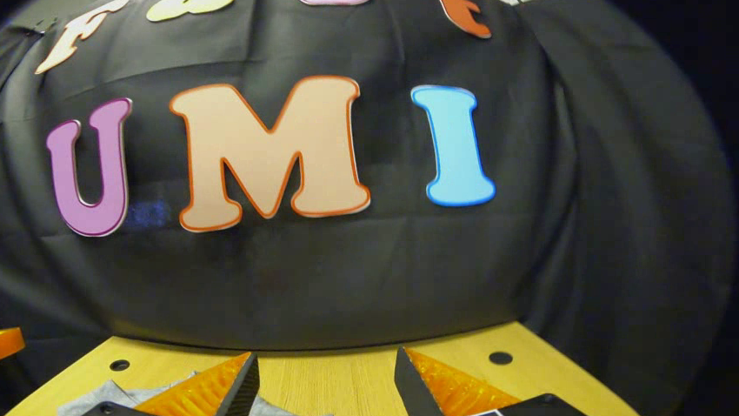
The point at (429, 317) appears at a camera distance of 0.544 meters.
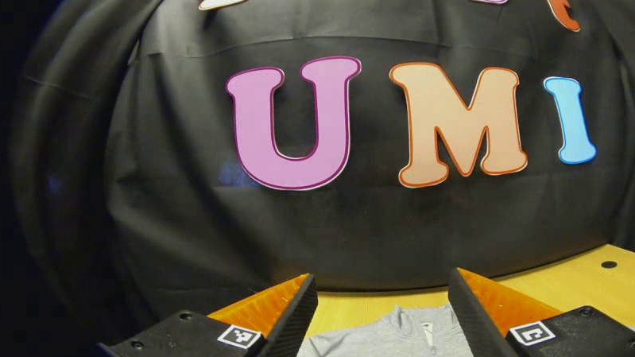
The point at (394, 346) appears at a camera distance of 0.338 meters.
